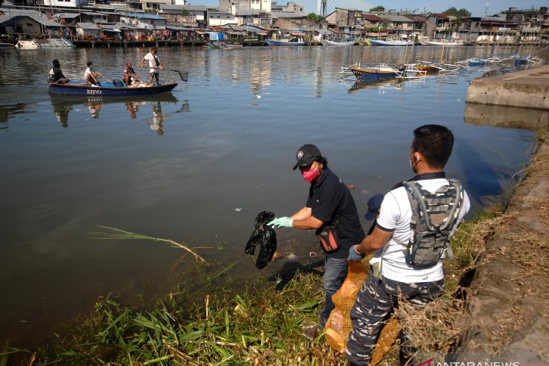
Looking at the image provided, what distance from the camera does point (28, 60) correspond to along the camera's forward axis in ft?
116

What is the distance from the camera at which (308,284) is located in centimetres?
455

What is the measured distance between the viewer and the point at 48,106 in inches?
630

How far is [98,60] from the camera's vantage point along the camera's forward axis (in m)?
37.8

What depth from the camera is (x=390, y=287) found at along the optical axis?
249 centimetres

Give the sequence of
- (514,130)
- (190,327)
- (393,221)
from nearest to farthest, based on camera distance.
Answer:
(393,221) < (190,327) < (514,130)

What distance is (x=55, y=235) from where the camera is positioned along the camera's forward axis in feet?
19.7

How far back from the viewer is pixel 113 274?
5.12 meters

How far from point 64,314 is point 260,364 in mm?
2815

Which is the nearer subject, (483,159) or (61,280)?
(61,280)

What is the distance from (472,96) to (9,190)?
695 inches

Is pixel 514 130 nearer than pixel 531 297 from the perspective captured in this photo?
No

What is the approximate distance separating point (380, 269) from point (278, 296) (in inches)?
84.2

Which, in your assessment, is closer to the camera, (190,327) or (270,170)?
(190,327)

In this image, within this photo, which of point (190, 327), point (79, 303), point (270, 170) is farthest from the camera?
point (270, 170)

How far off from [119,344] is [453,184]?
11.7ft

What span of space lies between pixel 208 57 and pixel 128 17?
37.1m

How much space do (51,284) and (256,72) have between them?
28.3 meters

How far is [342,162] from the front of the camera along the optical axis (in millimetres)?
9277

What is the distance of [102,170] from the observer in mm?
8709

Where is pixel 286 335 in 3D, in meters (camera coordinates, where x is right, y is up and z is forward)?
(0.12, -1.56, 3.58)

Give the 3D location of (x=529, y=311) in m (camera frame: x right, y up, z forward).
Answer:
(1.76, -0.88, 2.41)

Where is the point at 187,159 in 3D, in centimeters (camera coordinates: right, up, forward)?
(-237, 65, 957)
